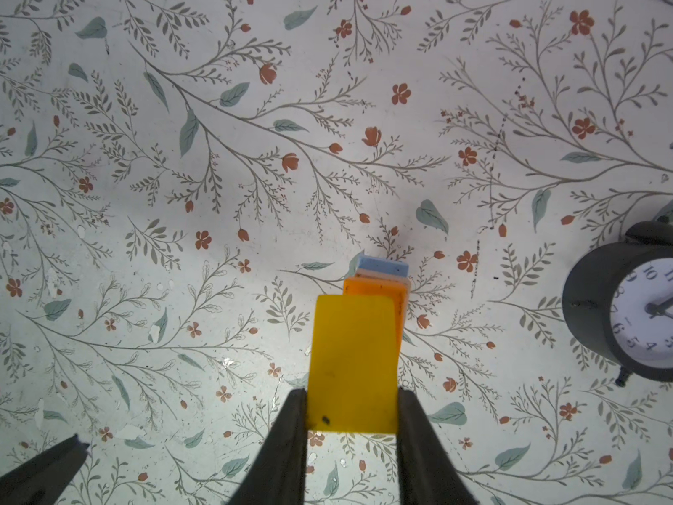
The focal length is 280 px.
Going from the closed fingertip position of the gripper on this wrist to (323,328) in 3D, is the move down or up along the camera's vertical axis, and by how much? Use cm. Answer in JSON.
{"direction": "up", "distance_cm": 2.3}

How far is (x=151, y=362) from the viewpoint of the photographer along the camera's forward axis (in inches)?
11.25

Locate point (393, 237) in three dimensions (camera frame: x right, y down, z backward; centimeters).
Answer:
(5.0, -1.2, -24.0)

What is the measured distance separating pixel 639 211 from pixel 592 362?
120mm

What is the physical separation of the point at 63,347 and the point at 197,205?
19.7 centimetres

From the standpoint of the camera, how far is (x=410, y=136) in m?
0.23

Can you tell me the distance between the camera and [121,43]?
27.0 centimetres

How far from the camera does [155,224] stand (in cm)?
27.6

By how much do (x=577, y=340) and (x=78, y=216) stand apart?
0.46 meters

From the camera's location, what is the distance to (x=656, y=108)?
0.658 feet

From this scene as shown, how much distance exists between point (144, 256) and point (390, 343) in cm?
27.0

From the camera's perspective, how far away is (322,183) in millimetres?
247

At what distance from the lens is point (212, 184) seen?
0.866 feet

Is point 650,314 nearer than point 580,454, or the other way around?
point 650,314

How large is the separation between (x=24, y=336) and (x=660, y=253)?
0.55 m

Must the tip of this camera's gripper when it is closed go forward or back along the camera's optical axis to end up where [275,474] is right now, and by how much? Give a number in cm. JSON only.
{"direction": "back", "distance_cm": 3.2}

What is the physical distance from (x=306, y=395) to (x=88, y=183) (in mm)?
314

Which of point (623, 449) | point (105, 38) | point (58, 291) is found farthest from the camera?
point (58, 291)

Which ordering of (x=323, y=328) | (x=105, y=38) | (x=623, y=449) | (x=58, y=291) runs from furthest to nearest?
(x=58, y=291) > (x=105, y=38) > (x=623, y=449) > (x=323, y=328)

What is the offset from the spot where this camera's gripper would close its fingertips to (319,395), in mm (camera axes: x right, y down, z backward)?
(-10, -4, 0)

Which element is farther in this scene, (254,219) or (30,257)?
(30,257)

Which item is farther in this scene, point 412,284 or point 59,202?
point 59,202

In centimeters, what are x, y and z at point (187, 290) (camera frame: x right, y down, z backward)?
(-13.9, 3.3, -27.5)

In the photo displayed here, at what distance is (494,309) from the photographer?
0.23 m

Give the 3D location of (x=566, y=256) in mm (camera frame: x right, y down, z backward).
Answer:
(188, 3, -218)

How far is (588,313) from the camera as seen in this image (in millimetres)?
192

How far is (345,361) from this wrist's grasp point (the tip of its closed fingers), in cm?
1.4
